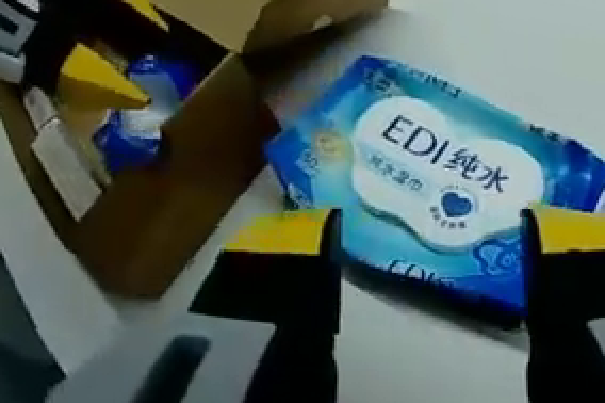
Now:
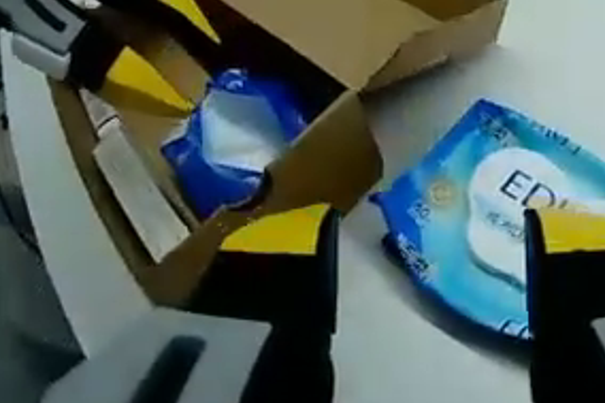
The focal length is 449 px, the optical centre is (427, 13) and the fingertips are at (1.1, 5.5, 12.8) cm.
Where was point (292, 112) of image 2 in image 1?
[192, 84]
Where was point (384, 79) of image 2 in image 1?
[262, 42]
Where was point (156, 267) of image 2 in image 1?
[77, 226]
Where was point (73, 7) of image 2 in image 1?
[23, 8]
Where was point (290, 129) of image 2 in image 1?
[192, 99]
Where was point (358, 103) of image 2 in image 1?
[243, 67]
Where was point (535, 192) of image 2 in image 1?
[416, 136]
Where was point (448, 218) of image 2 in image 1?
[337, 168]
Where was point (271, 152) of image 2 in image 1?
[166, 117]
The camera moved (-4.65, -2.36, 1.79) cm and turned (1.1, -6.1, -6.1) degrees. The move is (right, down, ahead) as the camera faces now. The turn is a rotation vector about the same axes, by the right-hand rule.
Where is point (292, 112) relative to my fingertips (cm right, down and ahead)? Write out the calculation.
Match in image 1: (192, 84)
Lens distortion: too large to triangulate
Estimated depth ≈ 26.3 cm
Right of the camera ≈ -8.3 cm
Down from the camera ≈ 6.1 cm
Offset = (right, down, depth) - fingertips = (-8.3, 6.1, 26.3) - (1.1, 5.5, 12.8) = (-9.4, 0.6, 13.5) cm
Would the fingertips close on that exact spot? no
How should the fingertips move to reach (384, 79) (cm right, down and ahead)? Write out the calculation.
Match in image 1: (262, 42)
Lens distortion: too large to triangulate
Estimated depth ≈ 23.8 cm
Right of the camera = (x - centre x) · depth / focal length = (384 - 427) · 23.8 / 449 = -2.3 cm
Down from the camera = (y - centre y) · depth / focal length = (79 - 13) · 23.8 / 449 = 3.5 cm
Offset = (right, down, depth) - fingertips = (-2.3, 3.5, 23.8) - (1.1, 5.5, 12.8) = (-3.4, -2.0, 11.0) cm
Would the fingertips close on that exact spot? no
